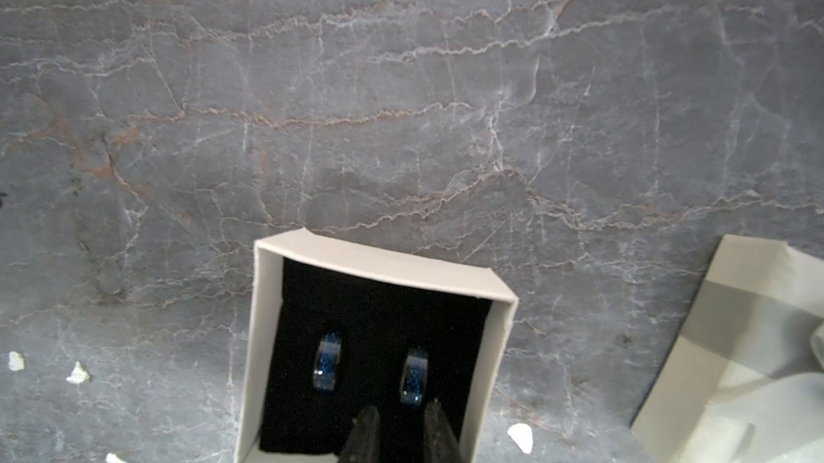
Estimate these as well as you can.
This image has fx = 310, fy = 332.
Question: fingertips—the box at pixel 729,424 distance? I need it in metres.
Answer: 0.101 metres

